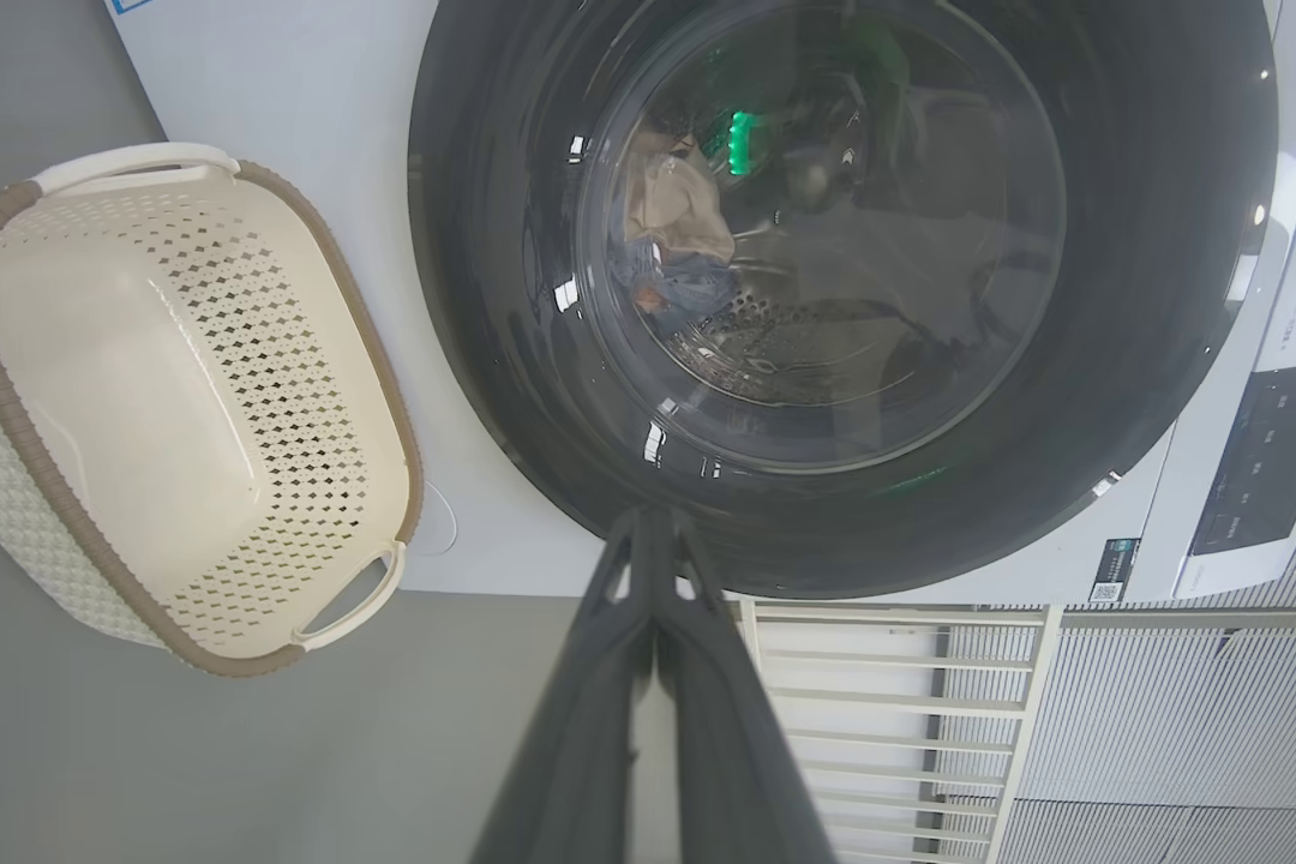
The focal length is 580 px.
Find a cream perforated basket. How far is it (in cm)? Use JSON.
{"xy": [155, 406], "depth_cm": 40.5}
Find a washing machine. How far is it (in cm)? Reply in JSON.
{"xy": [901, 280], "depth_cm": 35.7}
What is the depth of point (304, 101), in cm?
36.2
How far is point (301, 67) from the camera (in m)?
0.35
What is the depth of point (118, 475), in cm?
37.6
